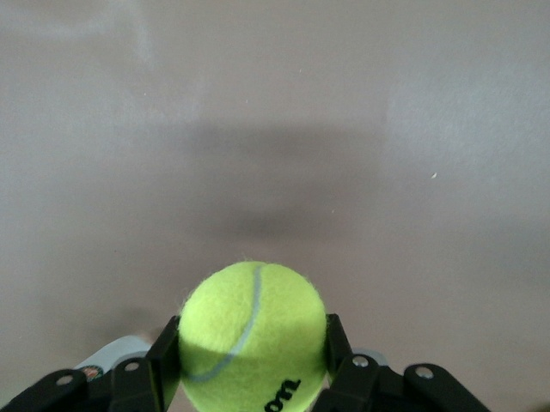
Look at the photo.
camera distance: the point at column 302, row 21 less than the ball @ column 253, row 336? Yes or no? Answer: No.
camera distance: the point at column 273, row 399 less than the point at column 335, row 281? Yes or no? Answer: Yes.
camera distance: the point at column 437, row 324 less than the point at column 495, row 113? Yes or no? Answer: No.
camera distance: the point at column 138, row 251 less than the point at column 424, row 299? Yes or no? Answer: No.
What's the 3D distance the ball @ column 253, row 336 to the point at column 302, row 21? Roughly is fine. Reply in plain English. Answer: That's roughly 13 inches.
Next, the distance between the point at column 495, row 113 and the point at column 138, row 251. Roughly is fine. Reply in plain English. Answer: 17 inches
